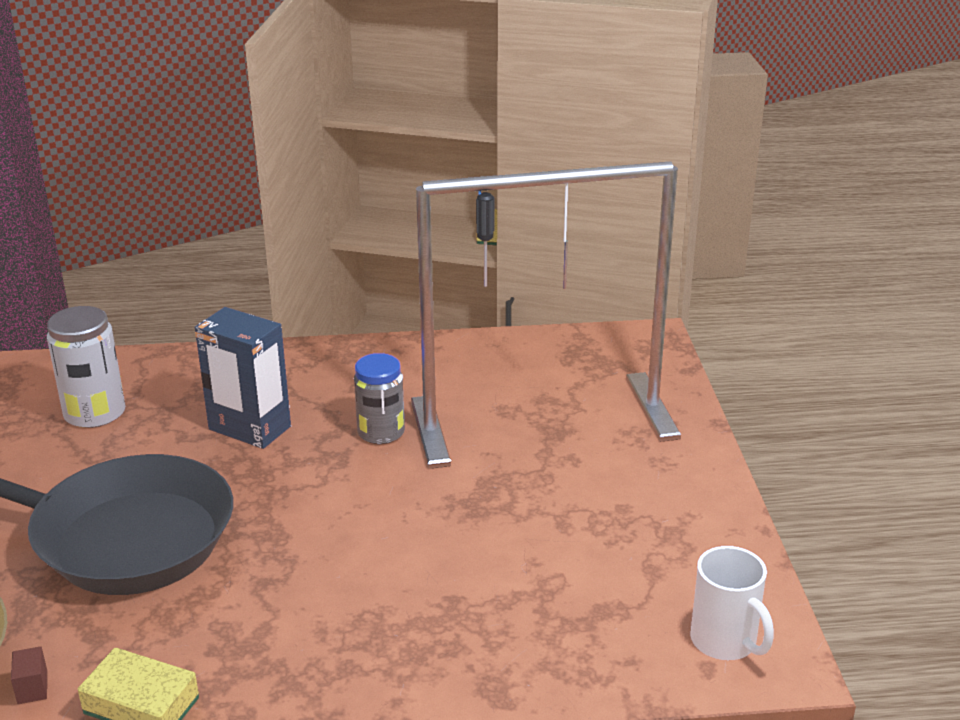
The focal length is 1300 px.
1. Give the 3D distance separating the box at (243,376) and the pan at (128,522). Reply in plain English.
I'd say 0.24m.
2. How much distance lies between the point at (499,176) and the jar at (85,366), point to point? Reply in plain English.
The distance is about 0.61m.
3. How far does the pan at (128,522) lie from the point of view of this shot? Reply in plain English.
Close to 1.60m.
